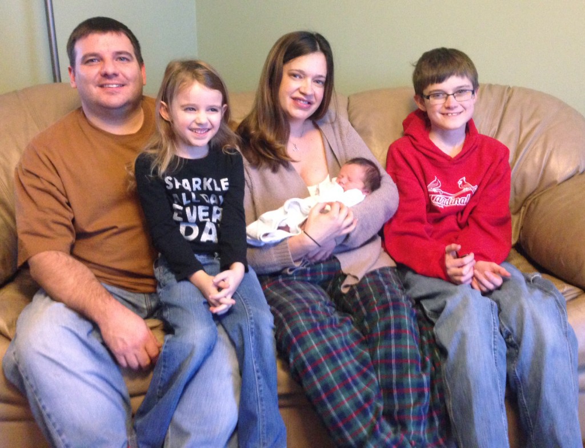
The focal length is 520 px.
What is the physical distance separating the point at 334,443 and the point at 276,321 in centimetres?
34

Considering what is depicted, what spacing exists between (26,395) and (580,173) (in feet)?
6.32

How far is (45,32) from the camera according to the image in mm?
2283

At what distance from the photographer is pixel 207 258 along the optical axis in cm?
148

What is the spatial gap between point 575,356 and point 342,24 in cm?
178

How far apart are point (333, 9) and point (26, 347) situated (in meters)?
1.99

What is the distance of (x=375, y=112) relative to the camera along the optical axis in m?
2.05

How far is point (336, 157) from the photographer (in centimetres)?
179

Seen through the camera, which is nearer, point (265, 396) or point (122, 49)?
point (265, 396)

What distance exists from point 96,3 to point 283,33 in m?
0.89

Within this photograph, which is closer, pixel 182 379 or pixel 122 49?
pixel 182 379

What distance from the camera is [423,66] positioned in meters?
1.78

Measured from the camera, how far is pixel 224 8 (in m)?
2.83

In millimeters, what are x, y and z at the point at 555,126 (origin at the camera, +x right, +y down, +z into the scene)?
(986, -367, 1969)

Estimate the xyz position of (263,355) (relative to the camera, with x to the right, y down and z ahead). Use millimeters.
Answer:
(-74, 331, 1314)

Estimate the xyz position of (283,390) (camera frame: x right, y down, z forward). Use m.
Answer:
(-0.02, 0.44, 1.38)

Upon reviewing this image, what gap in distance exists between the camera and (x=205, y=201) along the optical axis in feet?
4.82

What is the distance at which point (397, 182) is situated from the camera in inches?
71.1

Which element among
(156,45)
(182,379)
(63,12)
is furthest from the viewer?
(156,45)

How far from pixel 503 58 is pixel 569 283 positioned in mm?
1069

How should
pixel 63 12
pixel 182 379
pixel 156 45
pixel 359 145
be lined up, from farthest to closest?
pixel 156 45, pixel 63 12, pixel 359 145, pixel 182 379

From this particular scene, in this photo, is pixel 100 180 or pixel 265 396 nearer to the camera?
pixel 265 396

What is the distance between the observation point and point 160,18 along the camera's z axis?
2781mm
